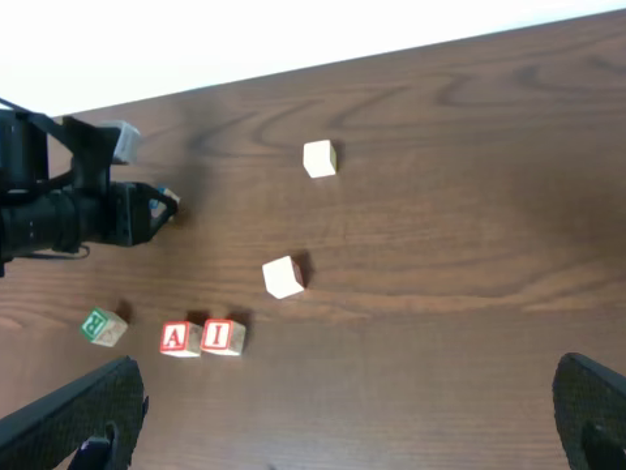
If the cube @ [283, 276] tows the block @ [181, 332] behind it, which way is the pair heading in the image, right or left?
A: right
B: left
A
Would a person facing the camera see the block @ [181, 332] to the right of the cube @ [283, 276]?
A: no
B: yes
B
